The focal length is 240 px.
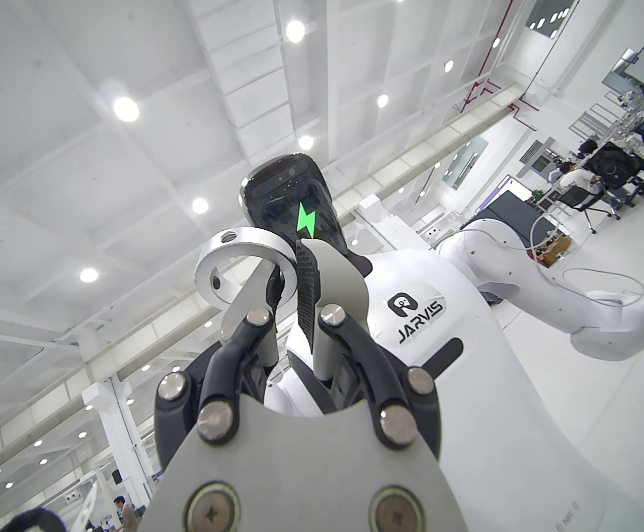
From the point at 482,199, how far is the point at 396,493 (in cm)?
703.5

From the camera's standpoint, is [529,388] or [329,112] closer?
[529,388]

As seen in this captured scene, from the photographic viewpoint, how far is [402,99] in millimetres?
3925

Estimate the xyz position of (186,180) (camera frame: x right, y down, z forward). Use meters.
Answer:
(-1.542, -0.978, 3.012)

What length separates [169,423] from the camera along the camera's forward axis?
0.062 m

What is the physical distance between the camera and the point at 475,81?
14.420 feet

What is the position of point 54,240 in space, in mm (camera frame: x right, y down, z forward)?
(-2860, -213, 2588)

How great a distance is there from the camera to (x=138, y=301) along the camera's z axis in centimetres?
393.5

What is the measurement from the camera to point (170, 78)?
2.181m

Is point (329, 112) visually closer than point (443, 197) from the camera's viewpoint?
Yes

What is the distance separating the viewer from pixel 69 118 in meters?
1.974

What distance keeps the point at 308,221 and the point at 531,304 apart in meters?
0.422

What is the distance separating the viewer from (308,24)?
7.872 feet

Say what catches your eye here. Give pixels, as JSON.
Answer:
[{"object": "silver metal ring", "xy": [251, 243]}]

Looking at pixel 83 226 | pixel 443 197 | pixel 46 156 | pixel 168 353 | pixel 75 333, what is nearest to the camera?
pixel 46 156

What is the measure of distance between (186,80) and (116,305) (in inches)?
134.48

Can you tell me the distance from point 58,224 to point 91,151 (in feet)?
3.160

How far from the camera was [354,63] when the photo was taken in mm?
2983
